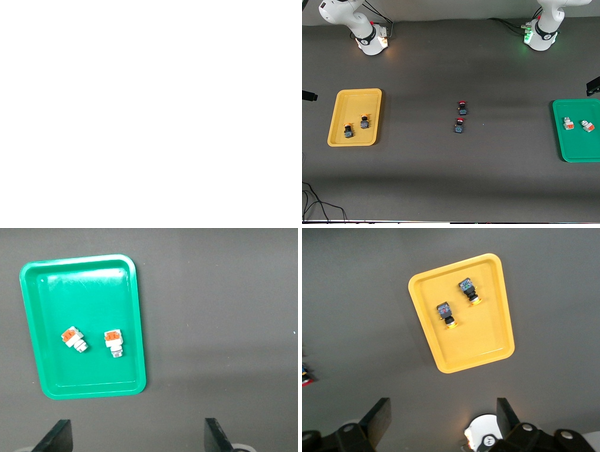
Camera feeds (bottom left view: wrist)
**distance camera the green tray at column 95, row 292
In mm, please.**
approximately 553 mm

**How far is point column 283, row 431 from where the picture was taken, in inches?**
approximately 23.8 in

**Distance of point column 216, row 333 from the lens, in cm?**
approximately 56.0 cm

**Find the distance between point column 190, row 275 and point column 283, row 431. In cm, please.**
approximately 48.6 cm

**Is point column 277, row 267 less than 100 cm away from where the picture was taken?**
yes

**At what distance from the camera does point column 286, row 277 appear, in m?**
approximately 0.529 m

